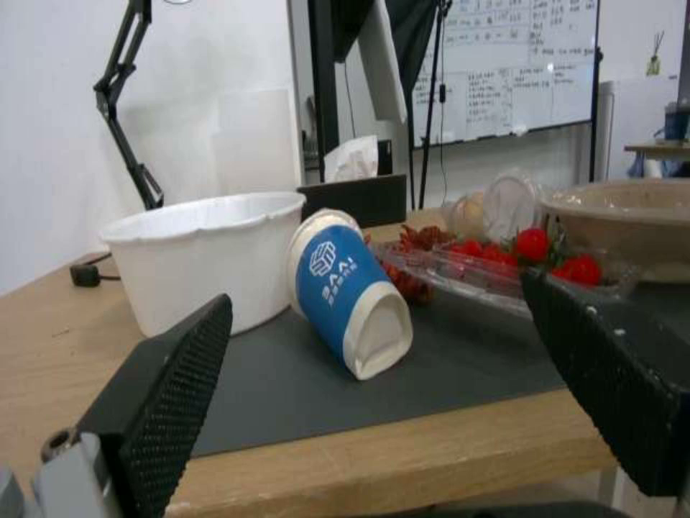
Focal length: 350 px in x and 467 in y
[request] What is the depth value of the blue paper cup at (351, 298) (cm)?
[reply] 26.3 cm.
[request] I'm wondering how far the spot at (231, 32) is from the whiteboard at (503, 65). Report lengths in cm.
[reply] 239.0 cm.
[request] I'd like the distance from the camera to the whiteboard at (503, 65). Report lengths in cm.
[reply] 252.6 cm.
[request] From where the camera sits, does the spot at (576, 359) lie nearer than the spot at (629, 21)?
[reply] Yes.
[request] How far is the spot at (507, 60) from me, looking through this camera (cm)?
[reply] 252.1 cm.
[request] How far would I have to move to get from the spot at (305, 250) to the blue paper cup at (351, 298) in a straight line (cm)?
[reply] 6.9 cm.
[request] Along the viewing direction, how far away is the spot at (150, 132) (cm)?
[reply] 74.1 cm.
